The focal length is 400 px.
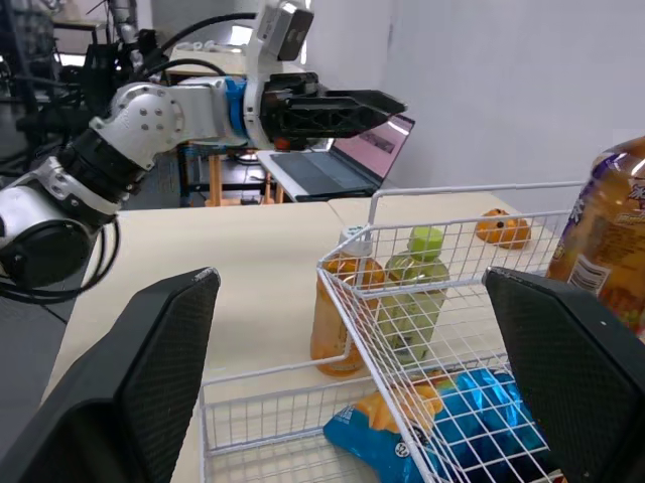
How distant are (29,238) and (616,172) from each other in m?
0.383

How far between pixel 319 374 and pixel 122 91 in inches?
12.49

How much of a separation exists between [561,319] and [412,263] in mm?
284

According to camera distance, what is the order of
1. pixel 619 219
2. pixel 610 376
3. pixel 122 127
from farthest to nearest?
pixel 122 127 > pixel 619 219 > pixel 610 376

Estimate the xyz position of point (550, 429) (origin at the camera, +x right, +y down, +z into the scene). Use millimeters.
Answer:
(44, 36, 77)

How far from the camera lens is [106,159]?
1.045 feet

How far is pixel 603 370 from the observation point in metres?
0.062

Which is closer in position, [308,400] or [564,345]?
[564,345]

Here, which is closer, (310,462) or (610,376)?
(610,376)

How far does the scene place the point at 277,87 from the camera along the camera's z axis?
0.313 m

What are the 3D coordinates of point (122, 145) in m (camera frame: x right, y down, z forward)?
(-0.165, -0.081, 0.319)

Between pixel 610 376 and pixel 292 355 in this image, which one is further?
pixel 292 355

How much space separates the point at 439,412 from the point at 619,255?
0.455 feet

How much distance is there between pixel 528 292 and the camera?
0.084m

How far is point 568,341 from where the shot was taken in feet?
0.231

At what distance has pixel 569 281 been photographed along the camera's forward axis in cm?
23.8

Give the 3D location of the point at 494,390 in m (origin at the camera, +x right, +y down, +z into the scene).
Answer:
(0.114, 0.099, 0.263)

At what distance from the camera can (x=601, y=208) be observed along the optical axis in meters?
0.213

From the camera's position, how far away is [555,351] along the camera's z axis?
7.4cm

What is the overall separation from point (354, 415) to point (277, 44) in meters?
0.292

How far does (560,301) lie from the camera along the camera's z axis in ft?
0.241

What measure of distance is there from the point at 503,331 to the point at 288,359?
33.9 cm

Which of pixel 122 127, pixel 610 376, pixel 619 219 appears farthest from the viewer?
pixel 122 127
